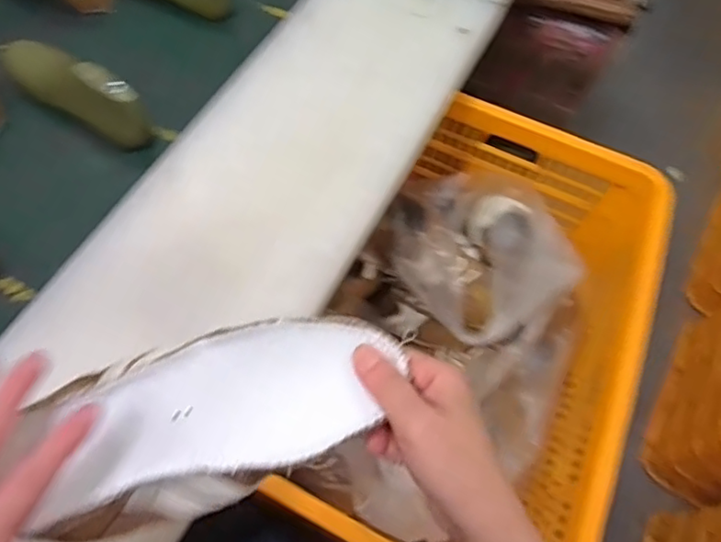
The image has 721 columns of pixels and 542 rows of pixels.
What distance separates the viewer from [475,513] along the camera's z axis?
0.316 meters

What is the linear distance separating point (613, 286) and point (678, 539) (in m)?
0.634

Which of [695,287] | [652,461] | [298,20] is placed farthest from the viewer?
[695,287]

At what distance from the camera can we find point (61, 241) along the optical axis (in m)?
0.654

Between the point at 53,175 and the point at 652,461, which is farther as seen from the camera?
the point at 652,461

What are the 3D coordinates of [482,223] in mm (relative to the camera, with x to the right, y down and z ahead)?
(157, -64, 798)

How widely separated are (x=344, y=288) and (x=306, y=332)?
0.493 m

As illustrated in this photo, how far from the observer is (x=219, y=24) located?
2.782 feet

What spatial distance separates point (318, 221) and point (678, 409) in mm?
1052

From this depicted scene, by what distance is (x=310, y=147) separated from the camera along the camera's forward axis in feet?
2.193

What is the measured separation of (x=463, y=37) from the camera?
31.46 inches

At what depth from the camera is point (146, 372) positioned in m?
0.330

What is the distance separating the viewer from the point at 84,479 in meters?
0.307

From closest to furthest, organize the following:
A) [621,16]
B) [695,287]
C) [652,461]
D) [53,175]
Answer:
[53,175], [621,16], [652,461], [695,287]

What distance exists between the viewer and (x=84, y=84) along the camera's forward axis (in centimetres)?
66.3

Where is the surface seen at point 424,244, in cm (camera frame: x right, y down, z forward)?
(8.5, -3.8, 83.5)

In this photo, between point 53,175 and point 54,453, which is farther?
point 53,175

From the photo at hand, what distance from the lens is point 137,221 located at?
0.603m

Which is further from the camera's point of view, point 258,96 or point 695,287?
point 695,287

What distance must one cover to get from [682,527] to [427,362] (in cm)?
109.9

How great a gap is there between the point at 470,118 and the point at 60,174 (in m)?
0.578

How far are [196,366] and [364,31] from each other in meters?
0.550

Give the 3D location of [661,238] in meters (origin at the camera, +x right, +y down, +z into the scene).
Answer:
(0.382, -0.046, 0.812)
